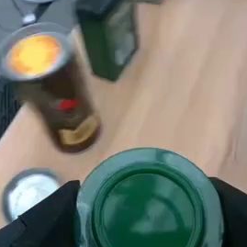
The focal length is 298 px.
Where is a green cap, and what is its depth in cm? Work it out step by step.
Location: (149, 222)
Opposite edges: (74, 225), (223, 225)
Size in pixels = 223 - 74 = 149 px
True size ≈ 4.3 cm
Distance from the camera = focal length × true size / size in pixels = 298 × 4.3 / 149 = 8.6 cm
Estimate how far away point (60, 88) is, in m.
0.189
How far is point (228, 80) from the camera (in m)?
0.282
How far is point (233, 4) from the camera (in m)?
0.326
